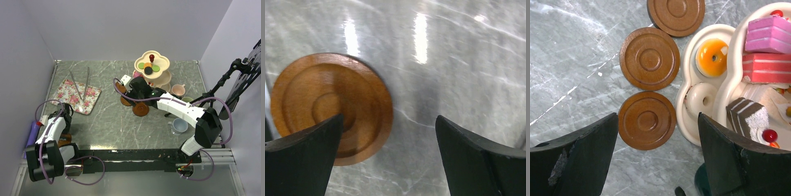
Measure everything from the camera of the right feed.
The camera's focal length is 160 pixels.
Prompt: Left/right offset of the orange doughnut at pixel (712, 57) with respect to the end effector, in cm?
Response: right by 9.2 cm

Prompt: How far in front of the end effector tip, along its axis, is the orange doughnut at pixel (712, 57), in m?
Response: approximately 0.161 m

